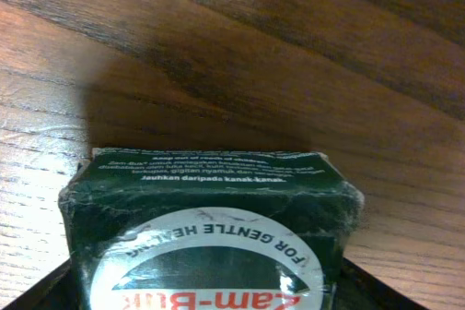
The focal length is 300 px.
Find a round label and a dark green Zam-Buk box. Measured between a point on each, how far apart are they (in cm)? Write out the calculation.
Round label: at (210, 270), depth ≈ 6.6 cm
Dark green Zam-Buk box: at (208, 231), depth ≈ 6.2 cm
Difference in the image plane ≈ 1.0 cm
Depth difference = 6.6 - 6.2 = 0.4 cm
Total distance = sqrt(difference in the image plane^2 + depth difference^2) = sqrt(1.0^2 + 0.4^2) = 1.1 cm
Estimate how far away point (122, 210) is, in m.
0.061
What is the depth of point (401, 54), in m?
0.075
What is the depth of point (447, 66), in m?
0.076
